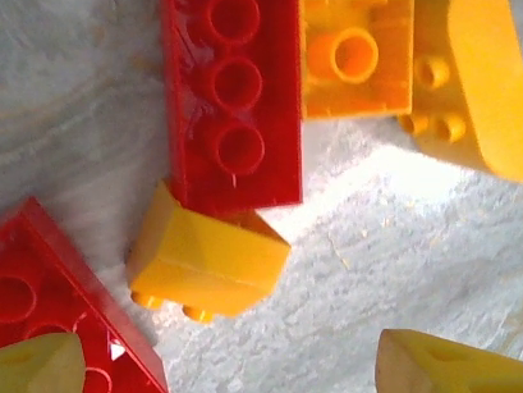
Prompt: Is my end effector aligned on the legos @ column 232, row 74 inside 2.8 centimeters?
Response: No.

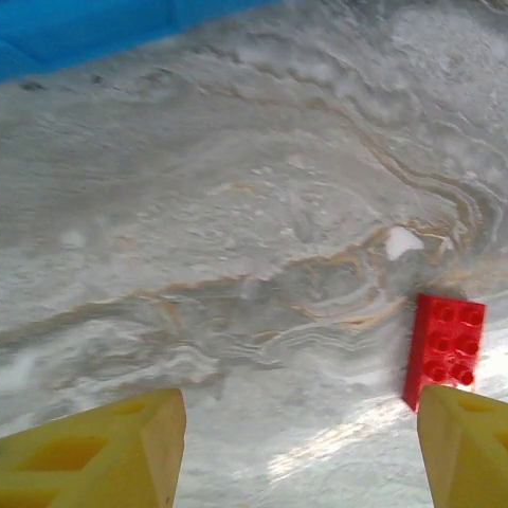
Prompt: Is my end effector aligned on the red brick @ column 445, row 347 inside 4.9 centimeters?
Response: No.

